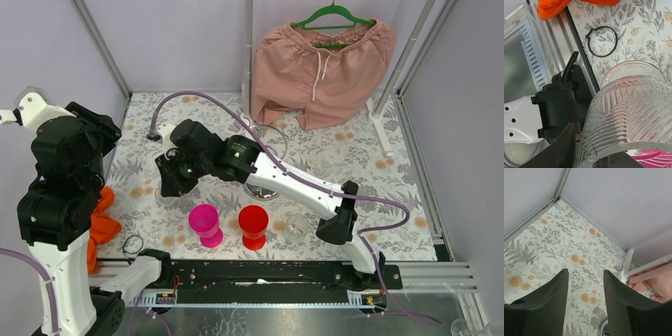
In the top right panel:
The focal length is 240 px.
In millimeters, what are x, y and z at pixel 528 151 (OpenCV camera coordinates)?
(-135, 153, 522)

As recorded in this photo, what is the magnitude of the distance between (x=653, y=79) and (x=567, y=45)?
1.247ft

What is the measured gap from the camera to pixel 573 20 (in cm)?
50.1

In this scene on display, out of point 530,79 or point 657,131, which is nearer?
point 657,131

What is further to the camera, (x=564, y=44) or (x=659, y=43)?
(x=564, y=44)

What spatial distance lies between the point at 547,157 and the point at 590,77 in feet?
1.259

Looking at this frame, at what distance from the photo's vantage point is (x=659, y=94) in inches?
4.78

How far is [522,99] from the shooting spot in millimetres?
319

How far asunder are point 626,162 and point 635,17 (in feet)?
1.292

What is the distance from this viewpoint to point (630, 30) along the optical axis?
44.2 centimetres

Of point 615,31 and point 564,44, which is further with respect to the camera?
point 564,44

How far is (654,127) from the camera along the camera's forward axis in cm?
9.8

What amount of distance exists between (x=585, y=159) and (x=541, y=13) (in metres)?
0.447

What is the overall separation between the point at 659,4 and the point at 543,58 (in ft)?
0.858

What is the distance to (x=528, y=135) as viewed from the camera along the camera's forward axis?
0.307 m

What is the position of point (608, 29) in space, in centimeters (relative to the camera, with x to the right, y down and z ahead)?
(4.0, -10.4, 46.2)

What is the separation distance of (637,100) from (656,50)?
1.054ft

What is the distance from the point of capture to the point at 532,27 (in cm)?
54.9

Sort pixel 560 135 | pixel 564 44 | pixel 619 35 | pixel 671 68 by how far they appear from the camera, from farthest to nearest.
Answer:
1. pixel 564 44
2. pixel 619 35
3. pixel 671 68
4. pixel 560 135

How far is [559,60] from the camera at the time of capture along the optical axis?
50.8 centimetres

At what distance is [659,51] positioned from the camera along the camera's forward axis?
414mm

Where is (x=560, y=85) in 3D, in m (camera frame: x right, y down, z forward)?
(-0.042, 0.003, 0.365)

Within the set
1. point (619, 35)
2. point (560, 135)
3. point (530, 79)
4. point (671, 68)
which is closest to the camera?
point (560, 135)
